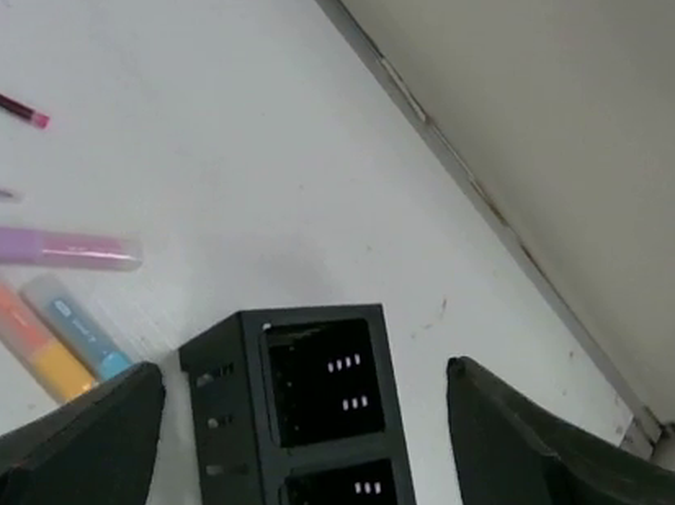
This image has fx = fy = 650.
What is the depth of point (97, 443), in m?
0.105
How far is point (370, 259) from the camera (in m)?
0.611
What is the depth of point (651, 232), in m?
0.633
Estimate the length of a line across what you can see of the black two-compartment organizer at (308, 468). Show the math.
Real span ≈ 14.7 cm
Edge pixels: (200, 485), (406, 450)
Span in pixels = √((406 - 200)² + (485 - 450)²) = 209 px
